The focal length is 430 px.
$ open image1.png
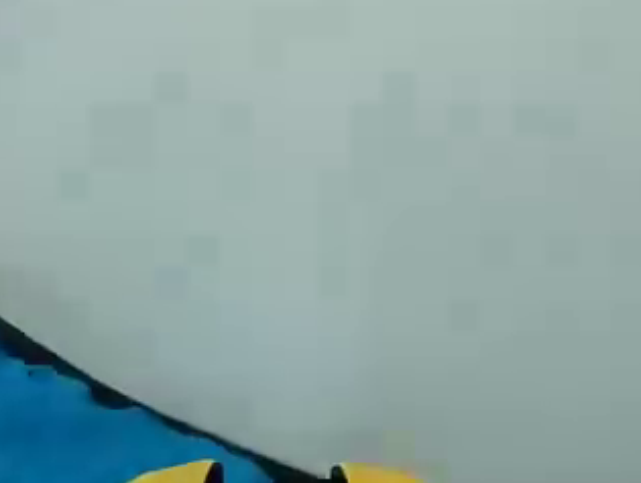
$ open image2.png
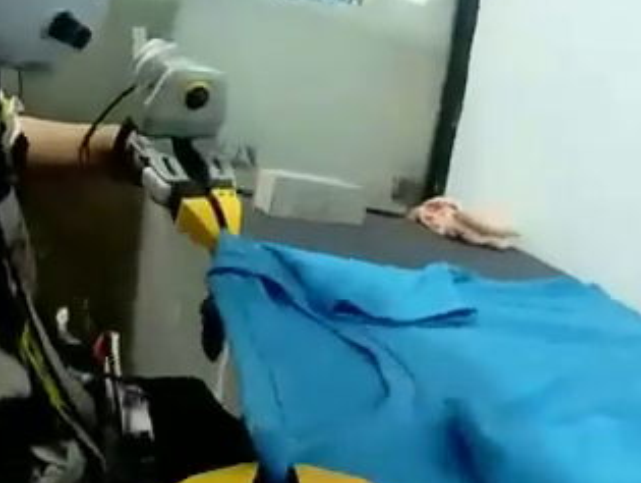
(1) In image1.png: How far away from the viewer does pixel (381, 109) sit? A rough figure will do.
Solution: 37 cm
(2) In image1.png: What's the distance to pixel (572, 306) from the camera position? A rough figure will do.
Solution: 31 cm
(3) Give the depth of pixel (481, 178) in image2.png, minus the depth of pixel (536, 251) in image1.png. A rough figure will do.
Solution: 74 cm
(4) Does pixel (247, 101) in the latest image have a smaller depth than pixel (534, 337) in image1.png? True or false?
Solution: false
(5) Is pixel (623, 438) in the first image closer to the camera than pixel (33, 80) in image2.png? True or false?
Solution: true
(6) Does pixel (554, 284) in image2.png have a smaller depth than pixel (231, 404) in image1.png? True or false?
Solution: false
